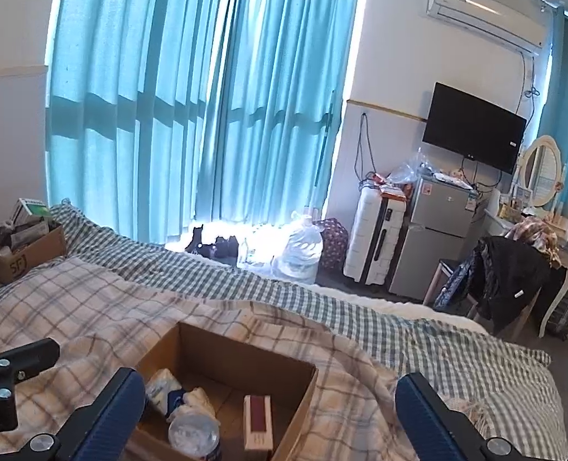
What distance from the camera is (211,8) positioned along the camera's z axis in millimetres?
1905

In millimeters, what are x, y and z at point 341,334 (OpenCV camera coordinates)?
(113, 201, 642)

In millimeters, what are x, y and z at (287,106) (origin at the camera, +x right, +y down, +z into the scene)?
(27, -907, 2404)

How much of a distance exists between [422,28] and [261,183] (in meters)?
1.69

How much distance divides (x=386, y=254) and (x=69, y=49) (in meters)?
2.00

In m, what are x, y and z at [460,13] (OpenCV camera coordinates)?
(1.192, -1.528, 1.774)

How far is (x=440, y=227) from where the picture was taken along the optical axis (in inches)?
78.96

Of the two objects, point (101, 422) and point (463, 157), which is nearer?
point (101, 422)

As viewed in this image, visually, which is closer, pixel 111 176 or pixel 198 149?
pixel 111 176

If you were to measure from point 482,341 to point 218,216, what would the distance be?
228.9cm

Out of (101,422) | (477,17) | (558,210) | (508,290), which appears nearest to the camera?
(101,422)

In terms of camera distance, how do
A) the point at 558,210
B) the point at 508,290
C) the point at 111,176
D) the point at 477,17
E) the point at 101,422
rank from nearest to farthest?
the point at 101,422, the point at 508,290, the point at 111,176, the point at 477,17, the point at 558,210

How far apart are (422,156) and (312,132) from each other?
2.634 ft

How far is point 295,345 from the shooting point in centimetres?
59.2

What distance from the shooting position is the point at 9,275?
61.3 cm

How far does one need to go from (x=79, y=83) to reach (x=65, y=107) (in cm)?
11.6

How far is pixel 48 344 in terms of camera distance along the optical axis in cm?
15.9

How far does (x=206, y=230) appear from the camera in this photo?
8.375ft

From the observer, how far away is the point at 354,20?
2.13 metres

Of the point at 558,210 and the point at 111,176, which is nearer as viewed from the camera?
the point at 111,176

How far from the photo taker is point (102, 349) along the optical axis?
47.3 cm

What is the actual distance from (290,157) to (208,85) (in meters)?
0.81

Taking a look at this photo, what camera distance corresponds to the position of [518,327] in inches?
60.08
